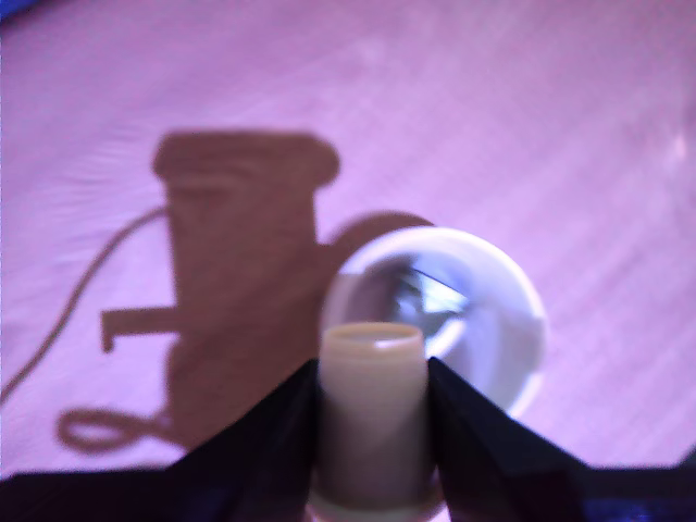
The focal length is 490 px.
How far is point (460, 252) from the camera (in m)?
0.20
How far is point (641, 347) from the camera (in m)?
0.27
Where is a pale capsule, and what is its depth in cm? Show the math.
Position in the image: (370, 418)
Edge pixels: (319, 421), (427, 421)
Apparent size = 427 - 319 = 108 px
Real size ≈ 2.4 cm
Distance from the camera = focal length × real size / apparent size = 490 × 2.4 / 108 = 10.9 cm
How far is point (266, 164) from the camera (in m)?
0.27
